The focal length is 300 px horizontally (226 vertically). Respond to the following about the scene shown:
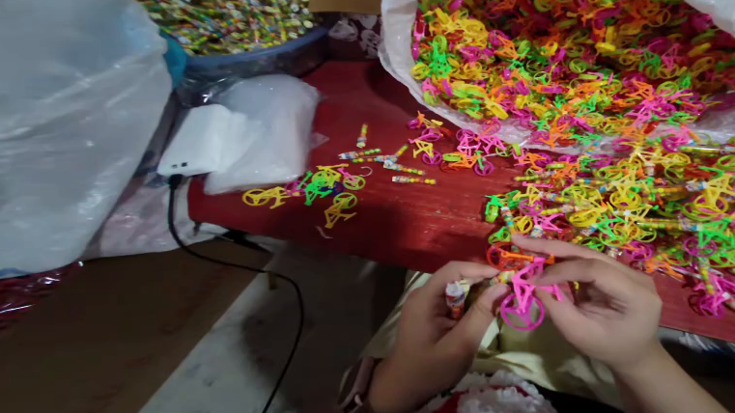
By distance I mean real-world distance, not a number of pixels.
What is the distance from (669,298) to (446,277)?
0.320 m

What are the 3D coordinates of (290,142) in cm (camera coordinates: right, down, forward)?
(-10.5, -12.7, 49.5)

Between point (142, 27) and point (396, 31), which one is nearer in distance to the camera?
point (396, 31)

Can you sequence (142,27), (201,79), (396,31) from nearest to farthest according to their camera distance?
(396,31) → (142,27) → (201,79)

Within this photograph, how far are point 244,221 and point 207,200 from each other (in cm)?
6.3

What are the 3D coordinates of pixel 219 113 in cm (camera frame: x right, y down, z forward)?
(-21.6, -19.4, 55.2)

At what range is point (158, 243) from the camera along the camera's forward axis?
0.522 m

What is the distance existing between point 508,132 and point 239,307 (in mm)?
1001

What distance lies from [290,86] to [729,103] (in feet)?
2.360

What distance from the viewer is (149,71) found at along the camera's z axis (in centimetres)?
44.2

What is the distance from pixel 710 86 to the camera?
311 millimetres

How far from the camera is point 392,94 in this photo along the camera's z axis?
56.0 cm

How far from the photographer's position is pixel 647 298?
158mm

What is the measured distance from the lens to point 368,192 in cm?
45.9

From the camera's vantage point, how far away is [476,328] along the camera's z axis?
22.0cm

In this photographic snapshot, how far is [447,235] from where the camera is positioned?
401 mm

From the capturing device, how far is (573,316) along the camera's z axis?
0.621 ft

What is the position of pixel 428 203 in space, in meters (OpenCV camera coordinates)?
(0.087, -0.005, 0.432)

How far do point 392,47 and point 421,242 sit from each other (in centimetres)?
35.6

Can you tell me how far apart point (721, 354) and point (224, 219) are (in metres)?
1.251

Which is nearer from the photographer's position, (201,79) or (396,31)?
(396,31)

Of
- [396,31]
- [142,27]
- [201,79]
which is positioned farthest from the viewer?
[201,79]

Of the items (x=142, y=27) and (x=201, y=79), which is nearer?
(x=142, y=27)
